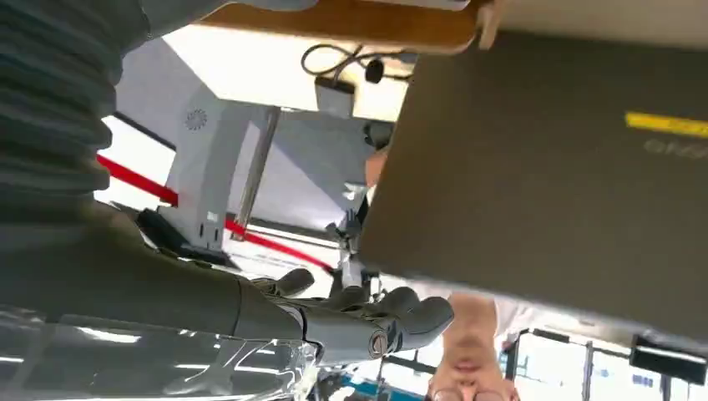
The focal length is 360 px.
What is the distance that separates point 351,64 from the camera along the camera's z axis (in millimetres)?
400

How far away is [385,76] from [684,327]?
0.34 meters

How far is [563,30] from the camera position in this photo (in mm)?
280

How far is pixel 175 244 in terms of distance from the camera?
4.066 ft

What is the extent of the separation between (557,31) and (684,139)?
125 millimetres

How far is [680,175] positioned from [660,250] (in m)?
0.06

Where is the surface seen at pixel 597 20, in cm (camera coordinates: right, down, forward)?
(18.3, -13.8, 27.0)

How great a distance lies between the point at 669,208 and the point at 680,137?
2.46 inches

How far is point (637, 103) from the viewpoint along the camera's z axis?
0.23 meters

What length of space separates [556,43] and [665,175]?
136 millimetres

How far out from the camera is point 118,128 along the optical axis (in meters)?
3.37

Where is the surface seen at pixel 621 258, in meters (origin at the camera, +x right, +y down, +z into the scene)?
(0.123, 0.025, 0.164)

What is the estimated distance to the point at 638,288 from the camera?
0.510ft

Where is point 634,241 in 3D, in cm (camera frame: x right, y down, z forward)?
(13.2, 1.8, 16.9)

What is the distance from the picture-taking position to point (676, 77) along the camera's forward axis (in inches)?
9.92

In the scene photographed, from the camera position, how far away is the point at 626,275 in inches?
6.28

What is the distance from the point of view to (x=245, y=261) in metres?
8.31

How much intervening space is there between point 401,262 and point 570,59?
0.694 ft
